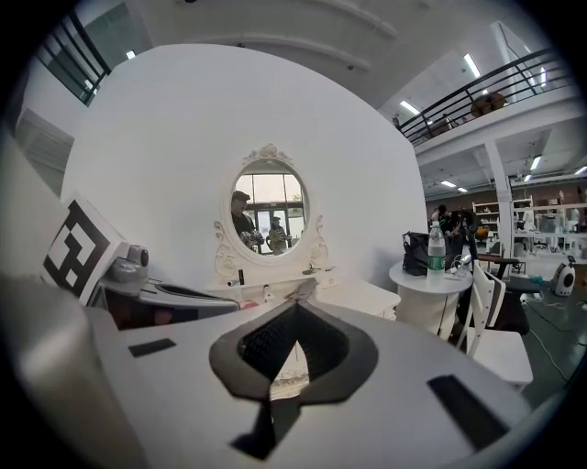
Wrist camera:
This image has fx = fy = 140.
Does the point at (390, 165) lie farther from the camera than the point at (184, 283)?
Answer:
yes
Would you say the point at (217, 261) sits under 27 cm away from the camera?
Answer:
no
From the camera's viewpoint, is the point at (380, 158) closer in than the point at (307, 226)?
Answer:
no
depth from camera for the point at (186, 147)
(in centimetres) A rough figure will do. Leave out the unit.
Answer:
60
Find the depth of the point at (402, 293). (in centimetres) A rough figure will do. Leave out the unit.
Answer:
65
